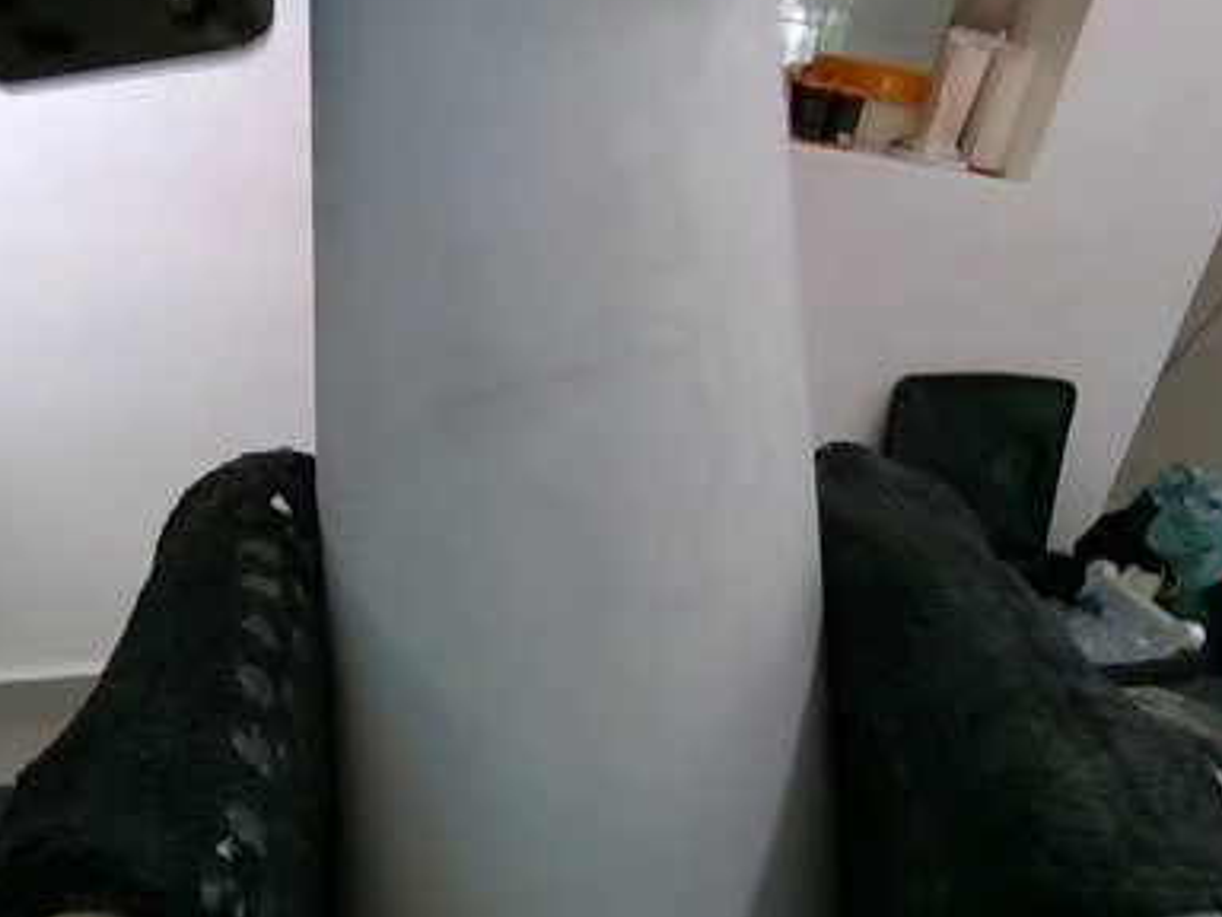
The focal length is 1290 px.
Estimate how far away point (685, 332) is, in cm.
7.5
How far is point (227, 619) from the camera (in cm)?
7.3
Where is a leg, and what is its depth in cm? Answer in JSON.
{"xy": [558, 482], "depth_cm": 7.4}
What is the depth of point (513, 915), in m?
0.070
